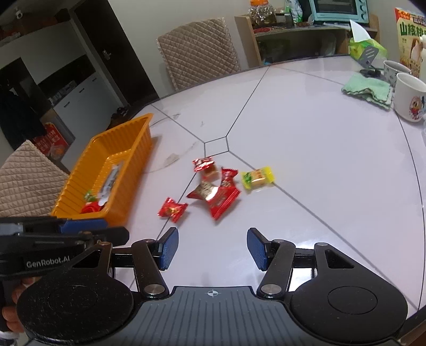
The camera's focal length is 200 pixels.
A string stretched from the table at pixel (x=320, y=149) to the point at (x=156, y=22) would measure 1.357 m.
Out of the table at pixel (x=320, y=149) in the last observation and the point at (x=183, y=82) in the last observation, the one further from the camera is the point at (x=183, y=82) in the last observation.
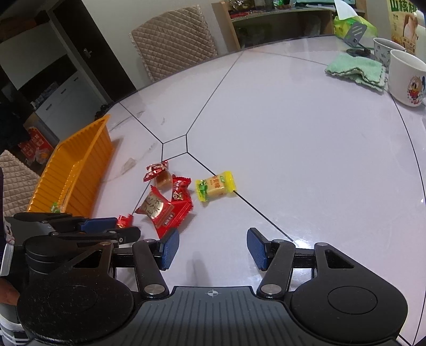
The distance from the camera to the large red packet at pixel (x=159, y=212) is 0.211 m.
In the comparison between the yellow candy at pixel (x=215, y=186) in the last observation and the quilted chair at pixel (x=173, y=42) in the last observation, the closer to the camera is the yellow candy.
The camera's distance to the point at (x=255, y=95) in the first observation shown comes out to 0.455 m.
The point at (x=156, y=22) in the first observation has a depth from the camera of 0.969 m.
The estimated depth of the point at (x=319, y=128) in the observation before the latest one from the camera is 0.318 m.
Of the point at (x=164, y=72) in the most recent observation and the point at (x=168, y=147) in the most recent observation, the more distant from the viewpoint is the point at (x=164, y=72) in the most recent observation.
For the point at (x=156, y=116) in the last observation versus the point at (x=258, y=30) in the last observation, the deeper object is the point at (x=258, y=30) in the last observation.
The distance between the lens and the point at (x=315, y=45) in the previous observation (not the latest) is 1.047 m.
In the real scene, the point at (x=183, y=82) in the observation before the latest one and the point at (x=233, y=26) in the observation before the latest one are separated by 0.537 m, point to point.
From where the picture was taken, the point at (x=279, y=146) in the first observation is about 0.321 m away.
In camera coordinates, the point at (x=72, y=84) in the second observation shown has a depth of 1.989 m.
